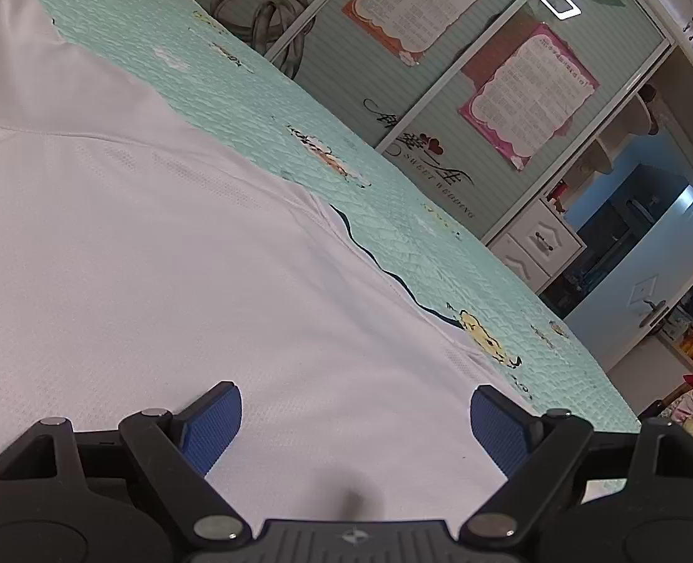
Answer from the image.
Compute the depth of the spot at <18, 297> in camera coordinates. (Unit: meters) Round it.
0.11
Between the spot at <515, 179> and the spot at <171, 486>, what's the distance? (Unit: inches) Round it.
90
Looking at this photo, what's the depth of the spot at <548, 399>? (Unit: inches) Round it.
20
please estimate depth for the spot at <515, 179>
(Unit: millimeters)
2119
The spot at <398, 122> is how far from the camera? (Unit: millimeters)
2070
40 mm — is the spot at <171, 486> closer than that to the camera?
no
